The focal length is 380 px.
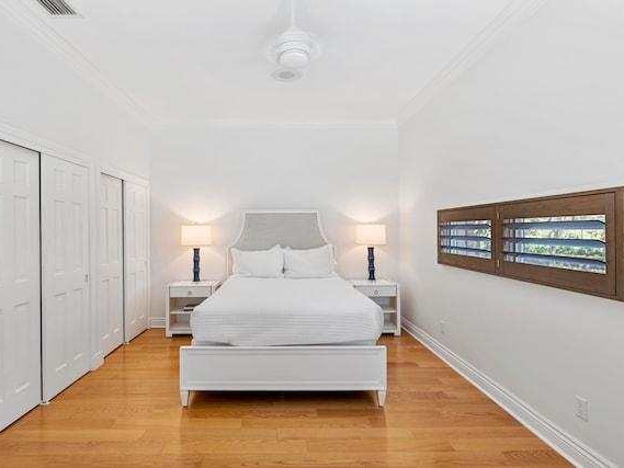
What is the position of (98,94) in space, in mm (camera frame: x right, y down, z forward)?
(-1956, -1273, 3509)

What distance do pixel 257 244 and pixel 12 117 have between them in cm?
277

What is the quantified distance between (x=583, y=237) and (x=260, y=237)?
344cm

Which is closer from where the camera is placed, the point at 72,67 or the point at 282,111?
the point at 72,67

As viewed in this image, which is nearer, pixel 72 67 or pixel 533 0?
pixel 533 0

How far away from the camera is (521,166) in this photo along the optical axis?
97.4 inches

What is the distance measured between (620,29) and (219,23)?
2277mm

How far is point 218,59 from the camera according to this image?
318 centimetres

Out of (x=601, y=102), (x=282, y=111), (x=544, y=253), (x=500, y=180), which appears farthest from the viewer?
(x=282, y=111)

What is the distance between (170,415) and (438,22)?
3237mm

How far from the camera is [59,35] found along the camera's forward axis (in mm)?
2791

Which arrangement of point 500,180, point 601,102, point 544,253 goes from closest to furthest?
point 601,102 → point 544,253 → point 500,180

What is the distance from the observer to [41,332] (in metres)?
2.73

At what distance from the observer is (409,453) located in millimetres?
2163

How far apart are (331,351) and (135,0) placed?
2.59 metres

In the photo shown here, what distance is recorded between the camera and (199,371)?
2.66 m

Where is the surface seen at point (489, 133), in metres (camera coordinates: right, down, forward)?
(1.30, -0.74, 2.82)

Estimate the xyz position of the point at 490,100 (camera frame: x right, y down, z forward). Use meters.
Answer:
(1.30, -0.97, 2.80)

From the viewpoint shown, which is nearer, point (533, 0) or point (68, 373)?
point (533, 0)

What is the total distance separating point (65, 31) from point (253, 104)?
6.16ft

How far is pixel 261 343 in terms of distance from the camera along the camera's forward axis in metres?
2.70

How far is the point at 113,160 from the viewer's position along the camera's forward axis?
3.83 m

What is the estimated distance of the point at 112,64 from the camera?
10.7 ft
